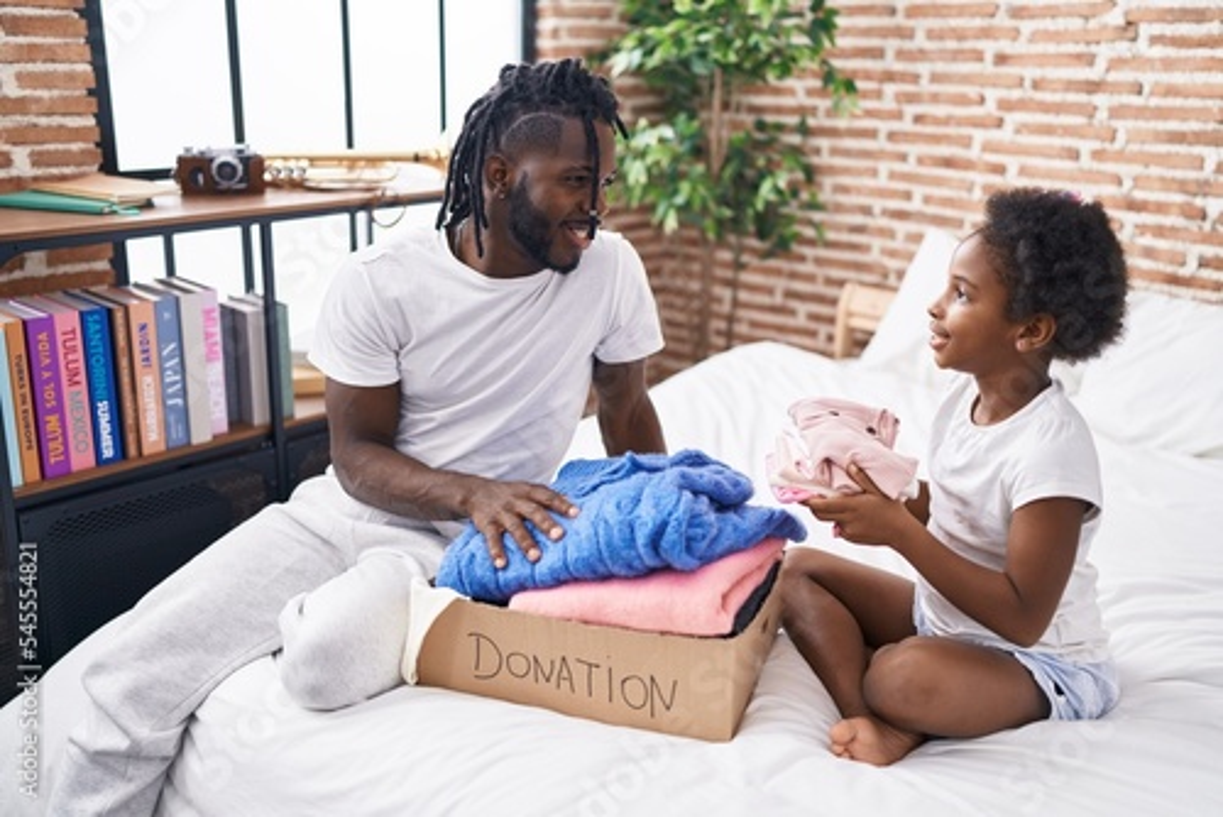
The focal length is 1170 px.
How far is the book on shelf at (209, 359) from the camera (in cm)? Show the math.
Endpoints: (172, 276), (226, 433)
Physical size ≈ 34.5 cm
Size in the image = √((226 − 172)² + (433 − 276)²) = 166 px
Depth = focal length × physical size / size in the image = 1170 × 34.5 / 166 = 243.2 cm
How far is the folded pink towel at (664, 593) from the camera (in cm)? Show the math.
Endpoints: (508, 607), (784, 550)
Physical size ≈ 31.8 cm
Size in the image = √((784 − 508)² + (607 − 550)²) = 282 px
Depth = focal length × physical size / size in the image = 1170 × 31.8 / 282 = 131.9 cm
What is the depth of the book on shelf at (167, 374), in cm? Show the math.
Endpoints: (149, 288), (186, 445)
Physical size ≈ 32.5 cm
Size in the image = √((186 − 149)² + (445 − 288)²) = 161 px
Depth = focal length × physical size / size in the image = 1170 × 32.5 / 161 = 236.2 cm
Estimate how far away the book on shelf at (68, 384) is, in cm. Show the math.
Endpoints: (42, 295), (95, 467)
Physical size ≈ 33.8 cm
Size in the image = √((95 − 42)² + (467 − 295)²) = 180 px
Depth = focal length × physical size / size in the image = 1170 × 33.8 / 180 = 219.7 cm
